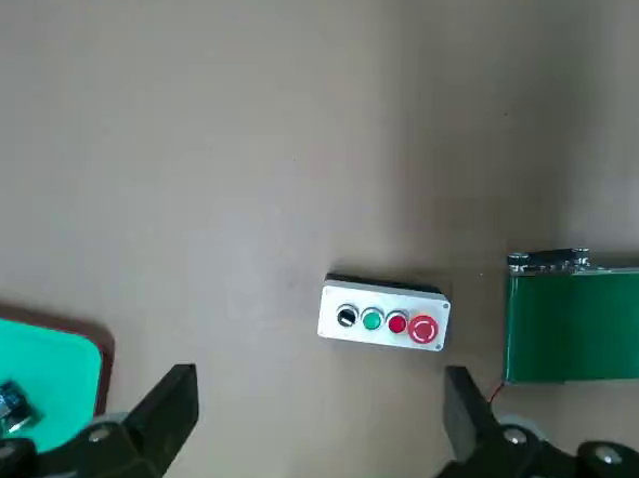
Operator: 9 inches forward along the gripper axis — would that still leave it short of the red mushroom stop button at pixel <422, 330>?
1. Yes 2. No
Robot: 1
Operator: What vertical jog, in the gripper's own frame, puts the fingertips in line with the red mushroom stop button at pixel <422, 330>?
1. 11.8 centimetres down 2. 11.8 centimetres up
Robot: 1
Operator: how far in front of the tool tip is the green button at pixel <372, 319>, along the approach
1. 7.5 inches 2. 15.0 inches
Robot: 2
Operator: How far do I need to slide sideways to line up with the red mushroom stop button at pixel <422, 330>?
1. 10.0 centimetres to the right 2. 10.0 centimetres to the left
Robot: 1
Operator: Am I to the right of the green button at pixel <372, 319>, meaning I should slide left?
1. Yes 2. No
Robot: 2
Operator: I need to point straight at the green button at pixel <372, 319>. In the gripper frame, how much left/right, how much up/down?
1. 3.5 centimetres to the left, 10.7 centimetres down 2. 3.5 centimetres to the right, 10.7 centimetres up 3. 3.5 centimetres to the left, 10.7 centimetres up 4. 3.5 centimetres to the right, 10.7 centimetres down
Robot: 4
